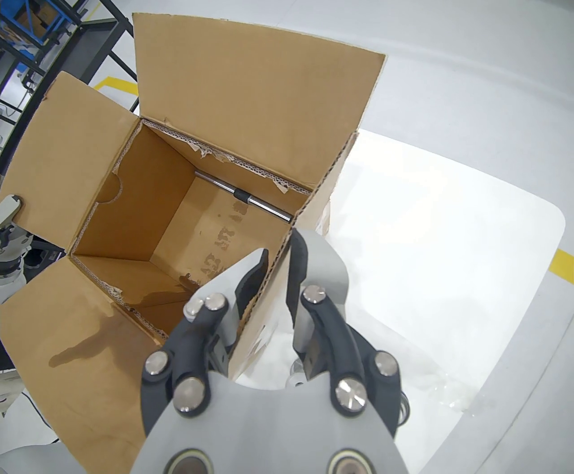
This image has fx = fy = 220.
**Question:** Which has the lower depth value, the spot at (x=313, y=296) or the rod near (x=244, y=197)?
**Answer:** spot at (x=313, y=296)

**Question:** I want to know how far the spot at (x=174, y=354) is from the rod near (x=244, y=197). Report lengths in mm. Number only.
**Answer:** 323

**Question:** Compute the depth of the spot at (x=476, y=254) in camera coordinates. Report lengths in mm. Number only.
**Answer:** 309

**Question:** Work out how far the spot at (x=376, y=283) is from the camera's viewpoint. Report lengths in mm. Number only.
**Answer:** 345

